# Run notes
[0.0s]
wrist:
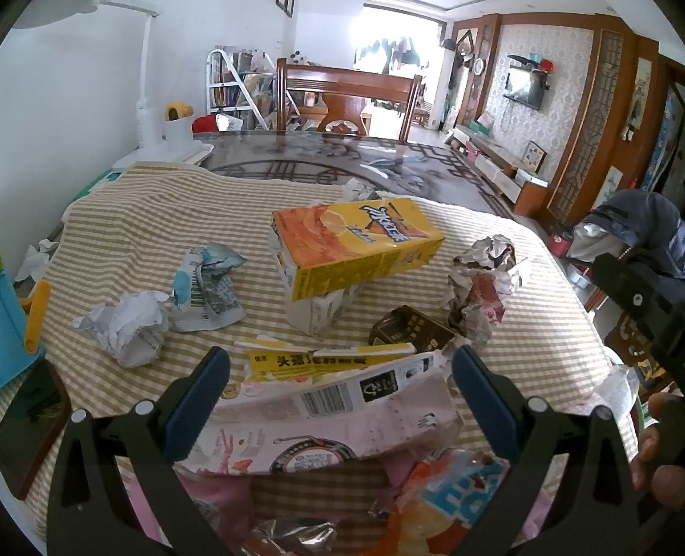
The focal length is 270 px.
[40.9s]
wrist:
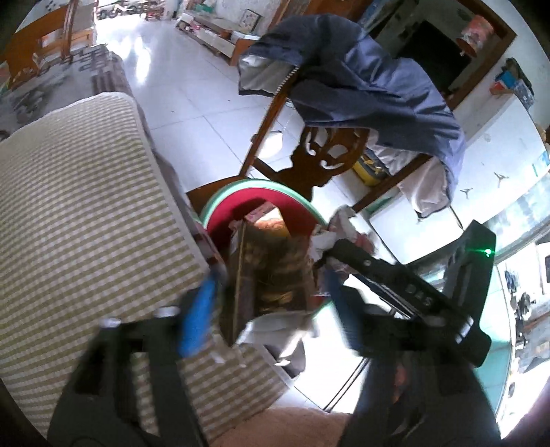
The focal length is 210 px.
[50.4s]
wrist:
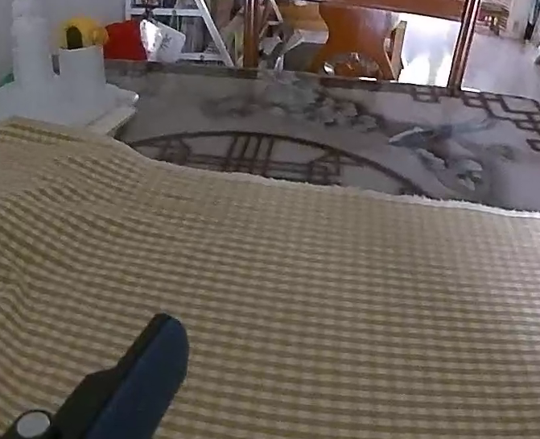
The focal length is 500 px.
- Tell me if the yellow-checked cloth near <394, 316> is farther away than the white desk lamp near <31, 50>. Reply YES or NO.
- NO.
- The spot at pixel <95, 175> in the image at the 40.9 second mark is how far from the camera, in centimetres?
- The spot at pixel <95, 175> in the image at the 40.9 second mark sits about 18cm away.
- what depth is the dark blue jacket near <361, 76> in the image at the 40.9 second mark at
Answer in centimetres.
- It's about 33cm away.
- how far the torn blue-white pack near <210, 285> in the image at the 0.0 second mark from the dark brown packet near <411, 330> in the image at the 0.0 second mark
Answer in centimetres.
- It comes to 18cm.
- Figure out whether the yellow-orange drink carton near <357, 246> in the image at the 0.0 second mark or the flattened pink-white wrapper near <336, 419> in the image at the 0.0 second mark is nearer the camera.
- The flattened pink-white wrapper is nearer the lens.
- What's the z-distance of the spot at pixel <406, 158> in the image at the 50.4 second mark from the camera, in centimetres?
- Maybe 56cm.
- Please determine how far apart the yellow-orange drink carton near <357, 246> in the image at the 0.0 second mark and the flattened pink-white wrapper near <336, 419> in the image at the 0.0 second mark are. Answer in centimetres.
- Estimated: 11cm.
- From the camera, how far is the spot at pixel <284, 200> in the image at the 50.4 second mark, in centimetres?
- Somewhere near 47cm.
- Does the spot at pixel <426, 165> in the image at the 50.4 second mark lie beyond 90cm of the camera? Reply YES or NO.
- NO.
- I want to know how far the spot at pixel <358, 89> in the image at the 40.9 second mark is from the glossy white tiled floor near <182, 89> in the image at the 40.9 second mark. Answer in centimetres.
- Just about 166cm.
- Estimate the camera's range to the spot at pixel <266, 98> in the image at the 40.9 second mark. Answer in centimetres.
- Maybe 182cm.
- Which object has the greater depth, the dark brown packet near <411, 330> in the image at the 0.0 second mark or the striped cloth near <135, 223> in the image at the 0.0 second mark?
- The striped cloth lies farther out.
